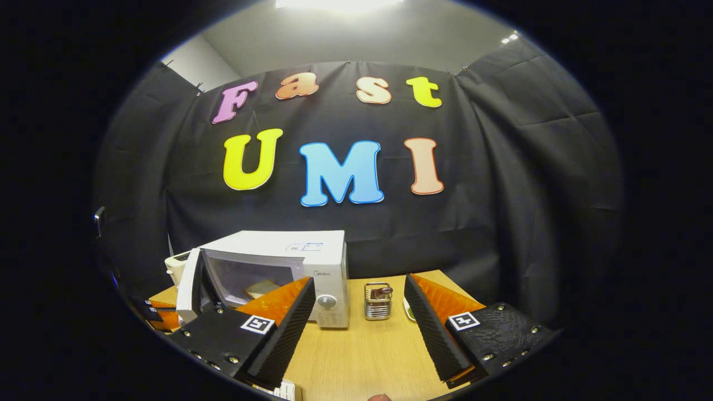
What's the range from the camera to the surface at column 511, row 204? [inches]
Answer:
22.4 in
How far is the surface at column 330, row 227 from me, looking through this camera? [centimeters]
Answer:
72.2 cm
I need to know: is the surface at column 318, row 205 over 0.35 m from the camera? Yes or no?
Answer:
yes
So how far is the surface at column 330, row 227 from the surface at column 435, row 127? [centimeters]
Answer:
73.7 cm
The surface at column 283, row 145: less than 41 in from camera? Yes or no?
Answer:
yes
